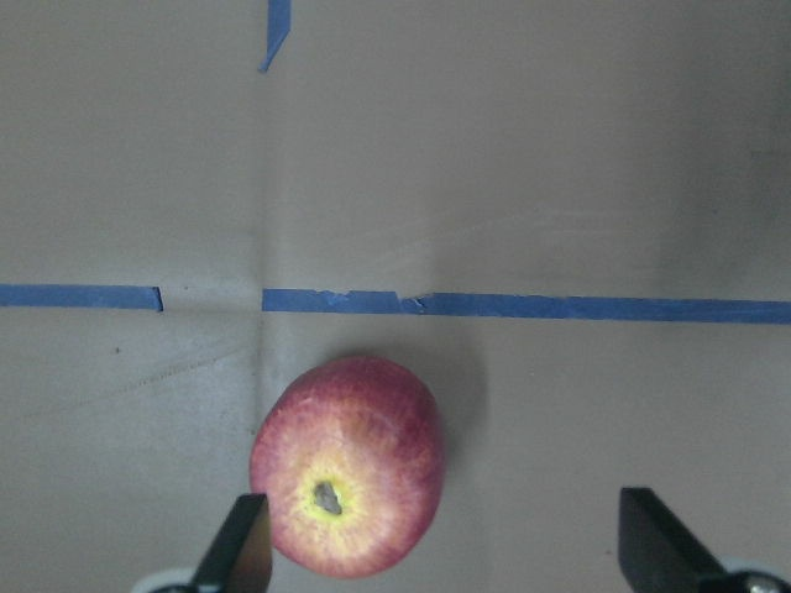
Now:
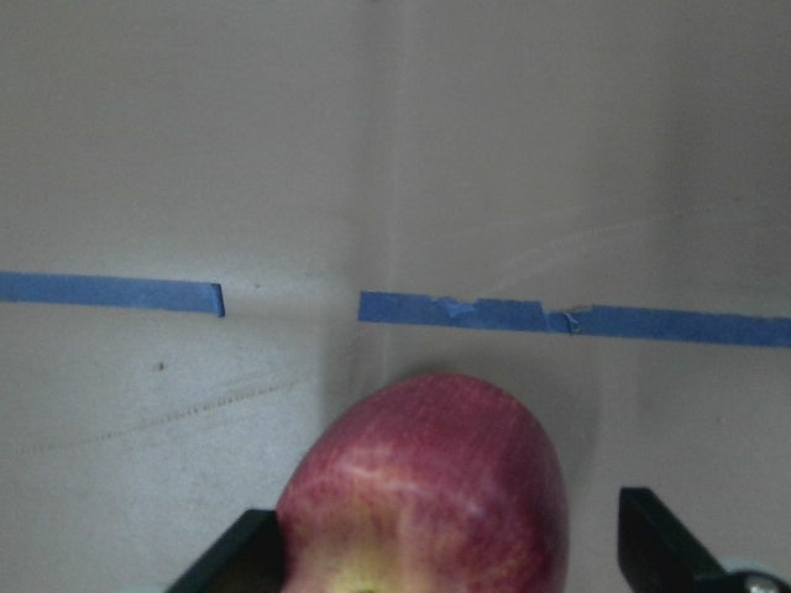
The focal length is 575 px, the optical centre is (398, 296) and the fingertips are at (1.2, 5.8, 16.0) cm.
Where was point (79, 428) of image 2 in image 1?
[57, 399]
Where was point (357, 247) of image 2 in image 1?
[259, 256]
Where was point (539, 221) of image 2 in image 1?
[392, 232]
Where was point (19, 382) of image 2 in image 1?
[11, 367]
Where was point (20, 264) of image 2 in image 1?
[9, 278]
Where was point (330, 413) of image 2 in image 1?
[244, 380]
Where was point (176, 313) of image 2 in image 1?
[126, 310]
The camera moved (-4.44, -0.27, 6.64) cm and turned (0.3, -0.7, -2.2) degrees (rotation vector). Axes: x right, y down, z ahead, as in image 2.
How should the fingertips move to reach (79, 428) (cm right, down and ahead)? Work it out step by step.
Match in image 1: (57, 399)
Lens distortion: small
With the camera's turn undone = (57, 399) rotated by (-0.3, 0.7, 2.2) degrees = (62, 388)
Shift in y = 388 - 428 = -40 px
Pixels from centre = 388 - 296 = 92 px
Depth = (focal length * move down - pixels from centre * move ahead) / shift = (575 * (-0.27) - 92 * 6.64) / (-40) = (-155.25 - 610.88) / (-40) = -766.13 / (-40) = 19.2 cm
Right of the camera = (x - centre x) * depth / focal length = (79 - 398) * 19.2 / 575 = -10.7 cm
Down from the camera = (y - centre y) * depth / focal length = (428 - 296) * 19.2 / 575 = 4.4 cm
From the fingertips = (right, down, depth) - fingertips = (-10.7, 4.4, 19.2) - (1.2, 5.8, 16.0) = (-11.9, -1.4, 3.2) cm
Between the fingers? no
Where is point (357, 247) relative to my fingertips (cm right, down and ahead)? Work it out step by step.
Match in image 1: (259, 256)
Lens distortion: small
With the camera's turn undone = (259, 256) rotated by (-0.3, 0.7, 2.2) degrees = (268, 254)
Shift in x = 268 - 357 = -89 px
Pixels from centre = 268 - 398 = -130 px
Depth = (focal length * move right - pixels from centre * move ahead) / shift = (575 * (-4.44) - (-130) * 6.64) / (-89) = (-2553 - (-863.2)) / (-89) = -1689.8 / (-89) = 19.0 cm
Right of the camera = (x - centre x) * depth / focal length = (357 - 398) * 19.0 / 575 = -1.4 cm
Down from the camera = (y - centre y) * depth / focal length = (247 - 296) * 19.0 / 575 = -1.6 cm
From the fingertips = (right, down, depth) - fingertips = (-1.4, -1.6, 19.0) - (1.2, 5.8, 16.0) = (-2.6, -7.4, 3.0) cm
Between the fingers? no
